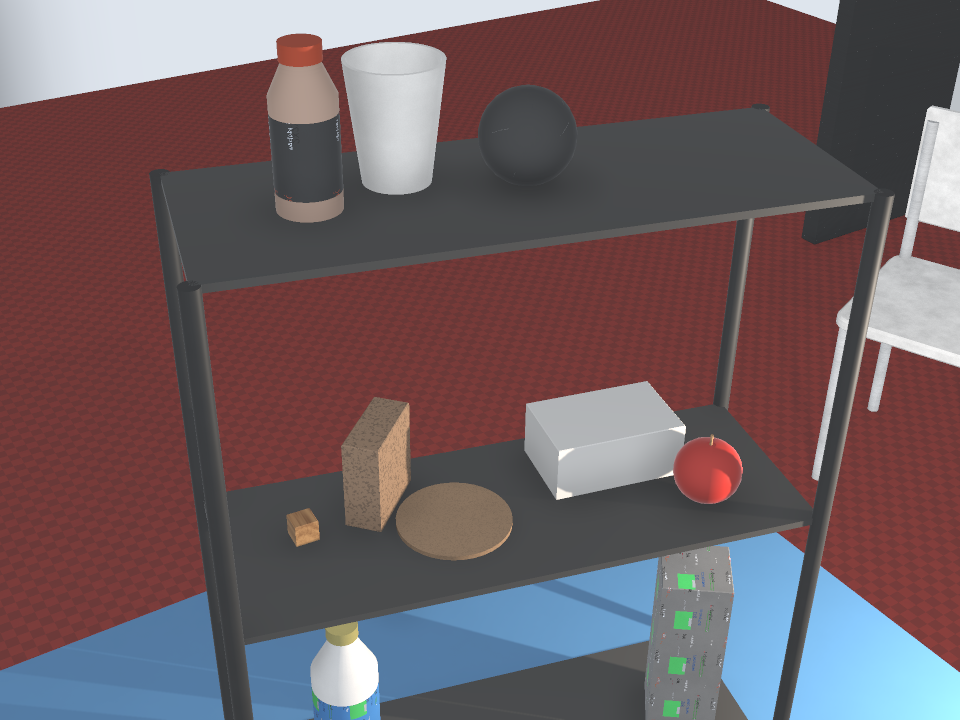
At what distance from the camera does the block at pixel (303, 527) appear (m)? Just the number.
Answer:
1.04
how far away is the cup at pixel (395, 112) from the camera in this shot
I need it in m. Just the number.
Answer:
0.87
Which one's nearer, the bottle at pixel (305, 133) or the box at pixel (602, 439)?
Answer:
bottle
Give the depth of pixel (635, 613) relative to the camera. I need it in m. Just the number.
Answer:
1.43
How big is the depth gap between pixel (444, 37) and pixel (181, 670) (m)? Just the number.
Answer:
4.80
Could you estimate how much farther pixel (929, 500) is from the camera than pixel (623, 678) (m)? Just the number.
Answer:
1.72
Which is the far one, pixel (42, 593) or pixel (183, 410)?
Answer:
pixel (42, 593)
